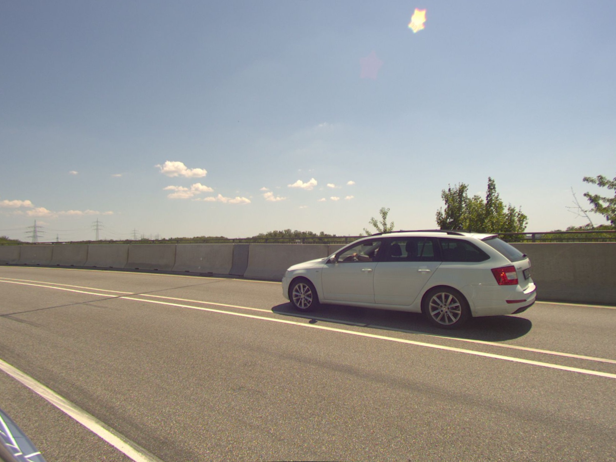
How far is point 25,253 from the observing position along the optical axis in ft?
76.1

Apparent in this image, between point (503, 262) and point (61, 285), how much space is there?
13.4 m

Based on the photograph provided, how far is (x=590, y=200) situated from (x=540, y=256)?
9.52 metres

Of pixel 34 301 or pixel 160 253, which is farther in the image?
pixel 160 253

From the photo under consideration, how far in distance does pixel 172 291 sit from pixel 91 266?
1142 centimetres

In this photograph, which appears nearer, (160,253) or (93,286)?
(93,286)

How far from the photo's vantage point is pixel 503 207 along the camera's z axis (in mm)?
13831

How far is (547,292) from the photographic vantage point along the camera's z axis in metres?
4.98

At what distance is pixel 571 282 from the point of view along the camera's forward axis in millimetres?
4952

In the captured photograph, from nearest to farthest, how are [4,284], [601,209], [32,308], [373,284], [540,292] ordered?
[540,292]
[373,284]
[32,308]
[601,209]
[4,284]

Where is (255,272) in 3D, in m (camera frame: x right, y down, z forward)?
(-1.80, 1.39, 13.27)

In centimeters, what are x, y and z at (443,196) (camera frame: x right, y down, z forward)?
(498, -124, 1413)

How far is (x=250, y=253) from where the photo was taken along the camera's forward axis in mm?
13652

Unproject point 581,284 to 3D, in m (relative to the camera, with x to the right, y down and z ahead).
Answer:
(3.51, 0.67, 4.95)

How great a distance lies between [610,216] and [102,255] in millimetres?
21233

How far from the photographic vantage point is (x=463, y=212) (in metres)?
14.2

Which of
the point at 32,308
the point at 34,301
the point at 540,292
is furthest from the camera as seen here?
the point at 34,301

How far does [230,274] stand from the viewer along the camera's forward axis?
553 inches

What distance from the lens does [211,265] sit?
14819 millimetres

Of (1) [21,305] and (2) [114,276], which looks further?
(2) [114,276]

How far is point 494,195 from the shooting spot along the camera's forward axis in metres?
13.7

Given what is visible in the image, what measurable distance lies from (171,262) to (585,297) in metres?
14.7

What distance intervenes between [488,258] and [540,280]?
696 millimetres
